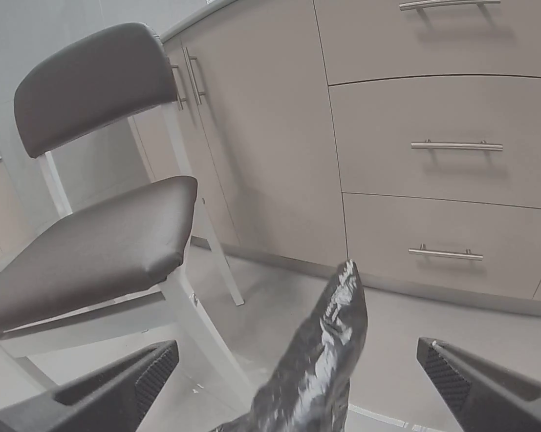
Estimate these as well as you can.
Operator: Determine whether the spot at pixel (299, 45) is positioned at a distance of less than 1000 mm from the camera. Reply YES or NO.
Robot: YES
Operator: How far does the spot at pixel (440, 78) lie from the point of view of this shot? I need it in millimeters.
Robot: 317 mm
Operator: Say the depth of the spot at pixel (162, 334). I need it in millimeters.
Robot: 720 mm
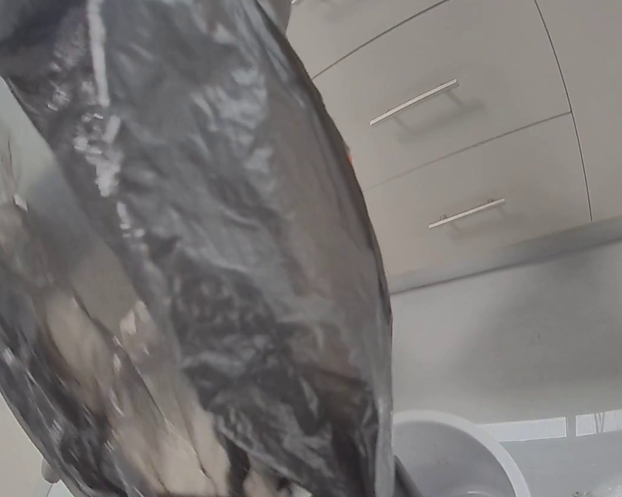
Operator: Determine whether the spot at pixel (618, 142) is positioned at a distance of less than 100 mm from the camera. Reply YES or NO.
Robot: NO
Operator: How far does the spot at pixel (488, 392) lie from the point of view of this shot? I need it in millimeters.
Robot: 457 mm
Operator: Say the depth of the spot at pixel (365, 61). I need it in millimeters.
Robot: 446 mm
